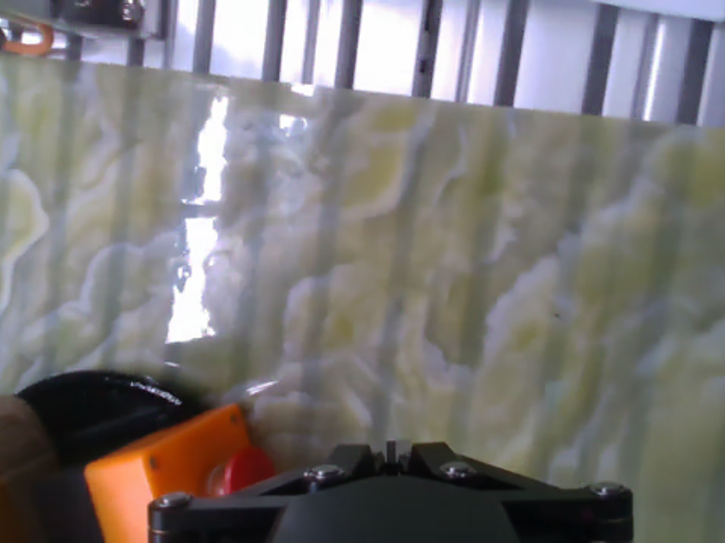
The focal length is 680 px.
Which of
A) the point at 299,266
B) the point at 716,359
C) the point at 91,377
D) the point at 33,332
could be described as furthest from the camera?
the point at 33,332

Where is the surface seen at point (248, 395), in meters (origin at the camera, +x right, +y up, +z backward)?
(-0.059, -0.064, -0.358)

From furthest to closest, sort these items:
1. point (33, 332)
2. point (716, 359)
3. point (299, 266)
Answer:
point (33, 332) → point (299, 266) → point (716, 359)

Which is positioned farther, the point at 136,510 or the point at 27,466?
the point at 27,466

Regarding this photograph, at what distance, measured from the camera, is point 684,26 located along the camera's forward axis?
0.278m

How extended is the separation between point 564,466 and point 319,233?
160 millimetres

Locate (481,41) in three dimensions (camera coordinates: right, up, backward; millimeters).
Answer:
(54, 104, -306)

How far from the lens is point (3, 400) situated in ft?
1.177

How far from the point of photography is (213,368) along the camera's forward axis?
0.364 meters

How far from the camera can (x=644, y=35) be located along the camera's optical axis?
0.930 ft

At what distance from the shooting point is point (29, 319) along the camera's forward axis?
402 mm

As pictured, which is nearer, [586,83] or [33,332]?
[586,83]

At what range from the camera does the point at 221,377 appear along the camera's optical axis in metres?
0.363

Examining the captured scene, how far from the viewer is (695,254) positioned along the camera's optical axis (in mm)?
283

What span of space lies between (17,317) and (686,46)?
375 mm

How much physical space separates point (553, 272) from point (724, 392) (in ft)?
0.286

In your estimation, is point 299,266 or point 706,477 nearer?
point 706,477

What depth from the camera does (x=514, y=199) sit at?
0.306 m

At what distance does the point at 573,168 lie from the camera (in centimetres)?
29.6

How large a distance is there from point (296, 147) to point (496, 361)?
142 mm

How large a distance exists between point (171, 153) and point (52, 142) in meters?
0.075

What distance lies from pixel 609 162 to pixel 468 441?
0.471ft

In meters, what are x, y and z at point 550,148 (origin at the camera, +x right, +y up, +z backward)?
(0.084, 0.055, -0.299)
